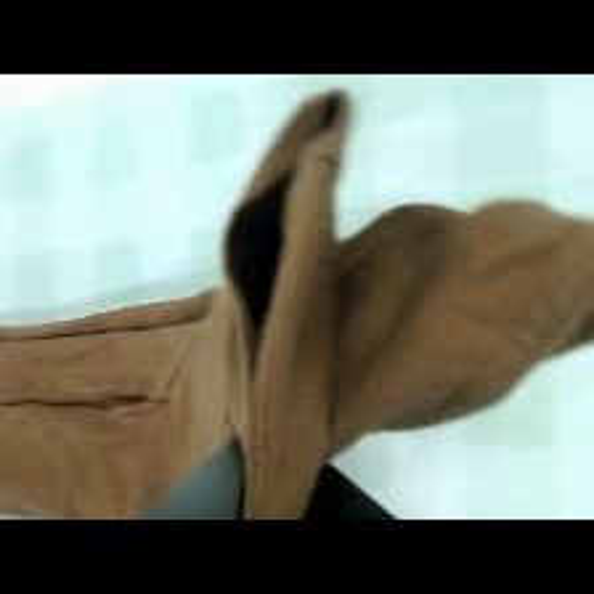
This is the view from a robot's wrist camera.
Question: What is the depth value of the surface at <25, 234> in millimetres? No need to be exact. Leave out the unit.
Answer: 438

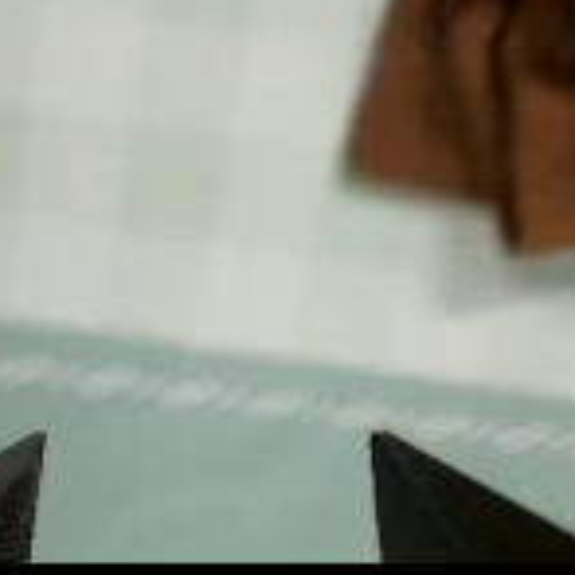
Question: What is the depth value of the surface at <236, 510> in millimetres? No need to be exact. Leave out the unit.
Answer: 384

